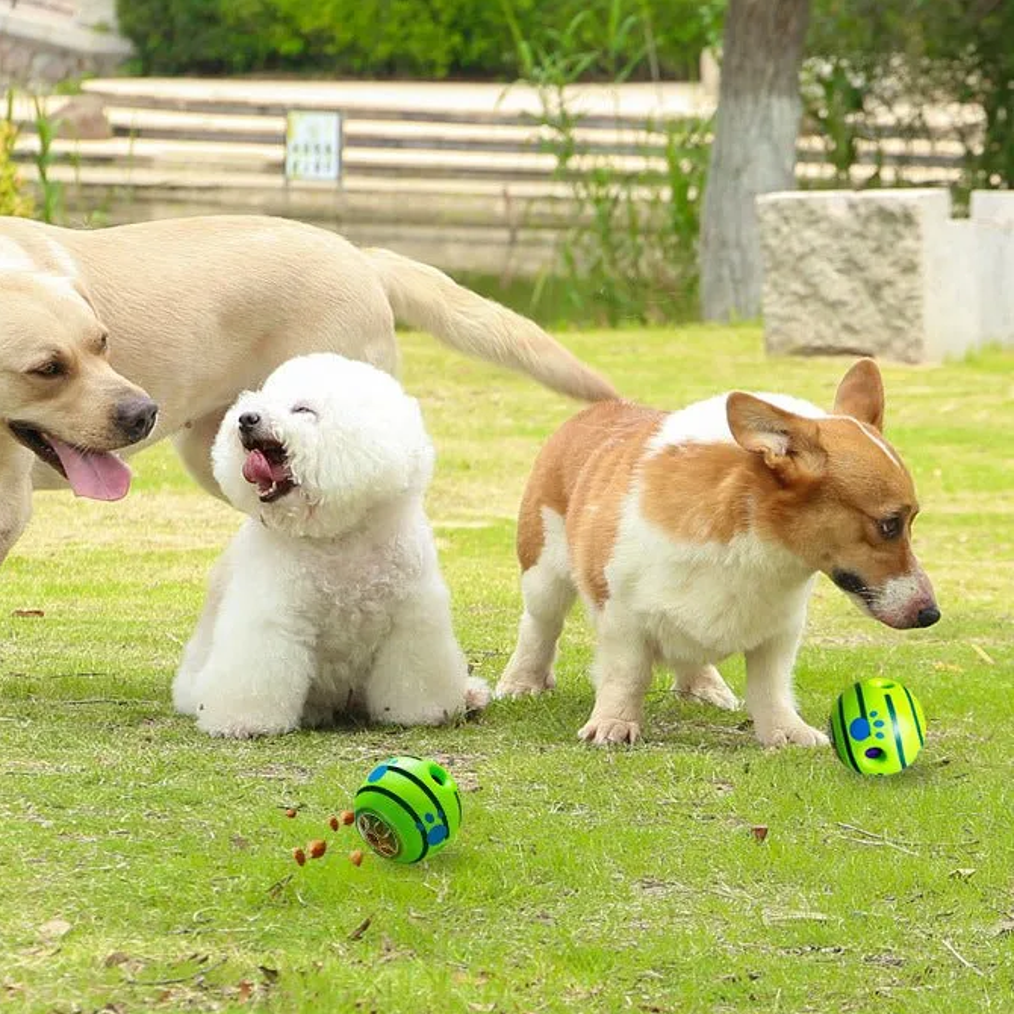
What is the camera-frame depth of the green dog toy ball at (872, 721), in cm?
1069.5
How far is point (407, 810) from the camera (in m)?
8.984
